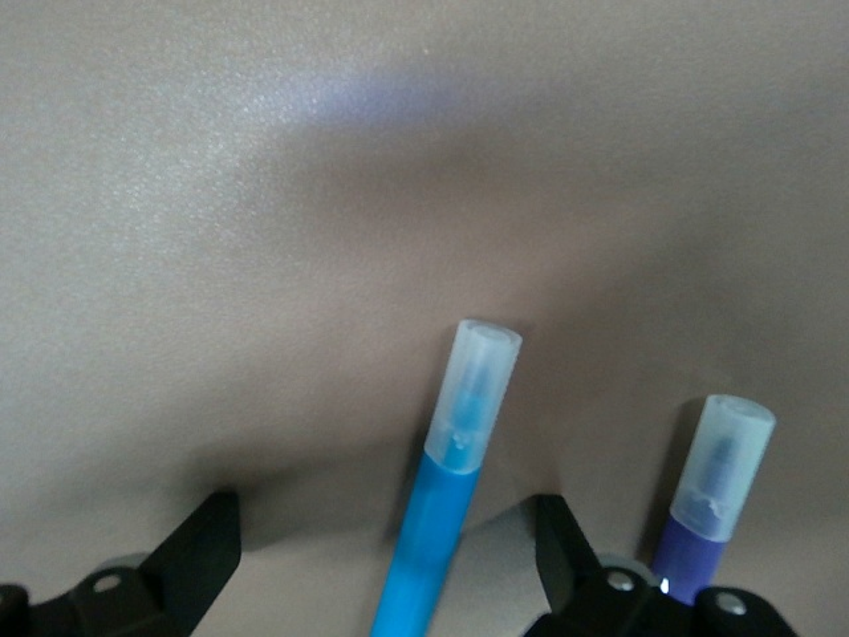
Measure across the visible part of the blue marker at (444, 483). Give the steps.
Actual size ≈ 1.5 cm
Edges: (417, 476), (473, 492)
Size in pixels = √((473 − 417)² + (492 − 476)²) = 58 px
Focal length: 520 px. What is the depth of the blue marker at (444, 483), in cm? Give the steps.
Depth = focal length × actual size ÷ size in pixels = 520 × 1.5 ÷ 58 = 13.4 cm
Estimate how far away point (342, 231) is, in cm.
12.1
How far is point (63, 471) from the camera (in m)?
0.139
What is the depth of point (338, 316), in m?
0.127
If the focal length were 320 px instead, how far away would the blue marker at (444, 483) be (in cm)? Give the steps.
Depth = focal length × actual size ÷ size in pixels = 320 × 1.5 ÷ 58 = 8.3 cm
